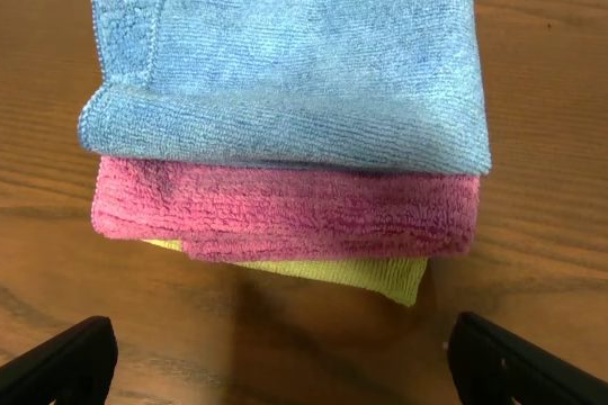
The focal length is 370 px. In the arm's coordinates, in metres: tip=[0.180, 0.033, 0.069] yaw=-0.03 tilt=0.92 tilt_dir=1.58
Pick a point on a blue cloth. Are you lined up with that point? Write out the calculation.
Blue cloth: at (303, 83)
Where the gripper would land, going straight down: (281, 356)
Gap right in the picture: about 0.010 m
Gap up in the picture: about 0.092 m
Picture right, in the arm's axes = (cos(yaw), sin(yaw)) = (cos(-0.03), sin(-0.03)) = (1.000, -0.030)
Picture up, in the arm's axes = (-sin(yaw), cos(yaw)) = (0.030, 1.000)
Move = gap right * picture right + gap up * picture up = 0.010 * (1.000, -0.030) + 0.092 * (0.030, 1.000) = (0.013, 0.092) m
Target = tip + move = (0.180, 0.033) + (0.013, 0.092) = (0.193, 0.125) m
Length of the move = sqrt(0.013^2 + 0.092^2) = 0.093 m
Lined up (within 0.02 m)? 0.093 >= 0.02, so no
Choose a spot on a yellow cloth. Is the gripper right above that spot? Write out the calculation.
Yellow cloth: at (391, 276)
Where the gripper would land, going straight down: (281, 356)
Gap right in the picture: about 0.049 m
Gap up in the picture: about 0.031 m
Picture right, in the arm's axes = (cos(yaw), sin(yaw)) = (cos(-0.03), sin(-0.03)) = (1.000, -0.030)
Picture up, in the arm's axes = (-sin(yaw), cos(yaw)) = (0.030, 1.000)
Move = gap right * picture right + gap up * picture up = 0.049 * (1.000, -0.030) + 0.031 * (0.030, 1.000) = (0.050, 0.030) m
Target = tip + move = (0.180, 0.033) + (0.050, 0.030) = (0.230, 0.063) m
Length of the move = sqrt(0.050^2 + 0.030^2) = 0.058 m
Lined up (within 0.02 m)? 0.058 >= 0.02, so no
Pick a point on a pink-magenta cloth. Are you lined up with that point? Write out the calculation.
Pink-magenta cloth: at (246, 214)
Where the gripper would land, going straight down: (281, 356)
Gap right in the picture: about -0.012 m
Gap up in the picture: about 0.048 m
Picture right, in the arm's axes = (cos(yaw), sin(yaw)) = (cos(-0.03), sin(-0.03)) = (1.000, -0.030)
Picture up, in the arm's axes = (-sin(yaw), cos(yaw)) = (0.030, 1.000)
Move = gap right * picture right + gap up * picture up = -0.012 * (1.000, -0.030) + 0.048 * (0.030, 1.000) = (-0.011, 0.048) m
Target = tip + move = (0.180, 0.033) + (-0.011, 0.048) = (0.169, 0.081) m
Length of the move = sqrt((-0.011)^2 + 0.048^2) = 0.049 m
Lined up (within 0.02 m)? 0.049 >= 0.02, so no
